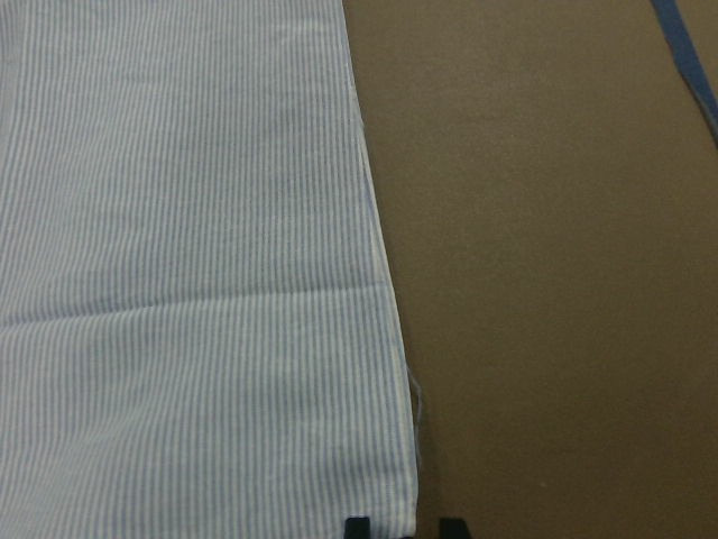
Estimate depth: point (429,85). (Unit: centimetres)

22.0 cm

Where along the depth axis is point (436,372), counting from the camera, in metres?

0.174 m

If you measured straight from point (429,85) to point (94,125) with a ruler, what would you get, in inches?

5.8 in

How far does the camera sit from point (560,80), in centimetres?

21.5 cm

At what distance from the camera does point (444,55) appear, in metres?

0.226 m

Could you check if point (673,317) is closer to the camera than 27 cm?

yes

